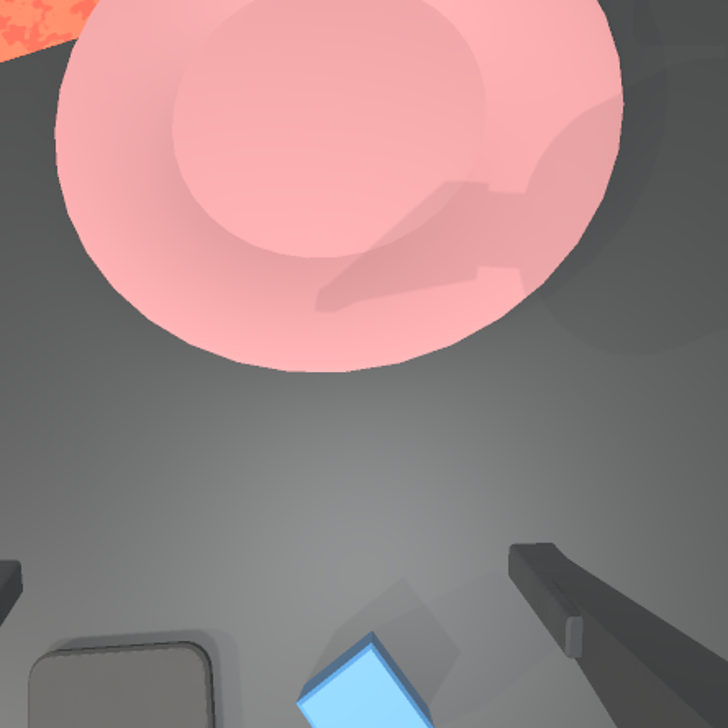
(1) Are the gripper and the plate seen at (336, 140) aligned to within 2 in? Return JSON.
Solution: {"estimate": false}
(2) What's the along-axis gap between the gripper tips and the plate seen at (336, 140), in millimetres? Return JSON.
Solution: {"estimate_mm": 193}
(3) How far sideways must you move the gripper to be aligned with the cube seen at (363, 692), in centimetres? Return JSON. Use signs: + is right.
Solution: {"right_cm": 3.3}
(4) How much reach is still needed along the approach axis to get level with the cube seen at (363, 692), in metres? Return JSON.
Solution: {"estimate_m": 0.082}
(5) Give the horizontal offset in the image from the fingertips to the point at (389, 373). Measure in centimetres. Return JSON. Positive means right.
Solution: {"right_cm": 5.2}
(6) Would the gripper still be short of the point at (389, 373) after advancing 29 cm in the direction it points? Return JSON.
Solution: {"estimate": false}
